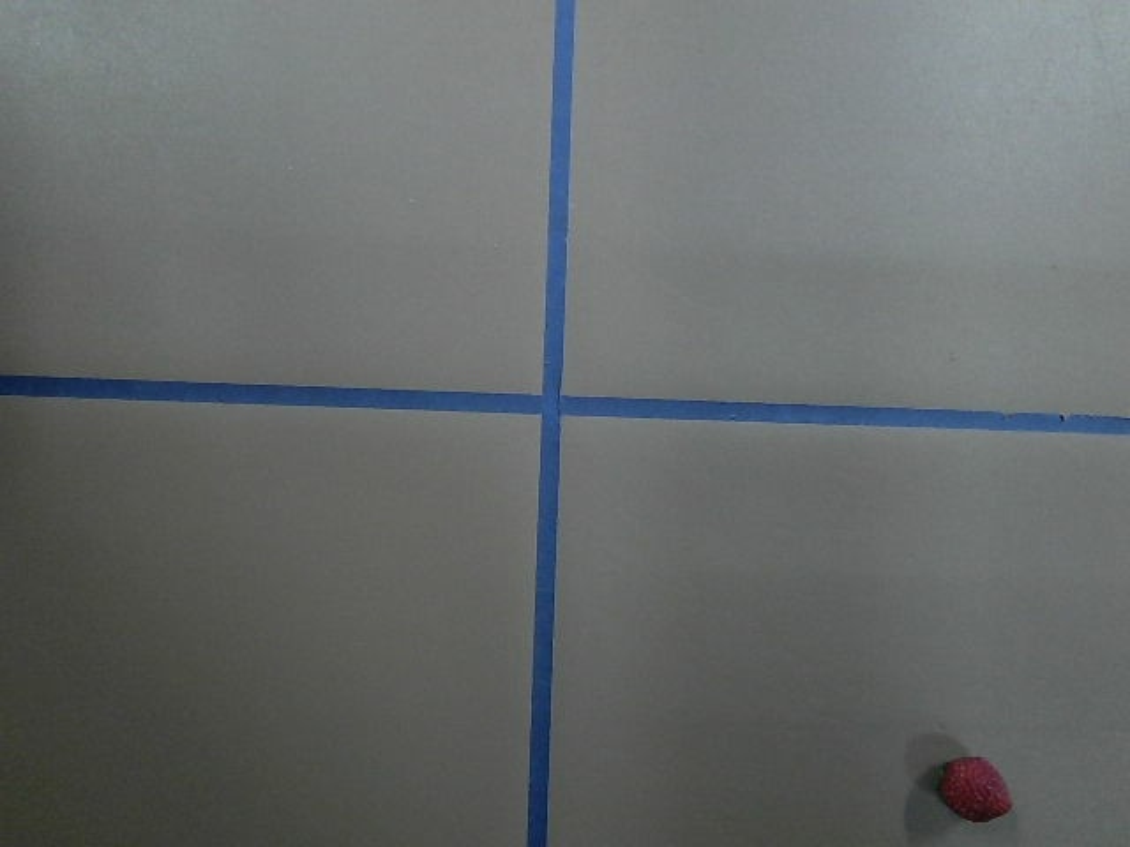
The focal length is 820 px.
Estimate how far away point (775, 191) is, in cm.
42.0
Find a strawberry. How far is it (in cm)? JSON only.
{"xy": [971, 786], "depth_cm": 39.6}
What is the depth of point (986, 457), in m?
0.42
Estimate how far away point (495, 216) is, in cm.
41.4
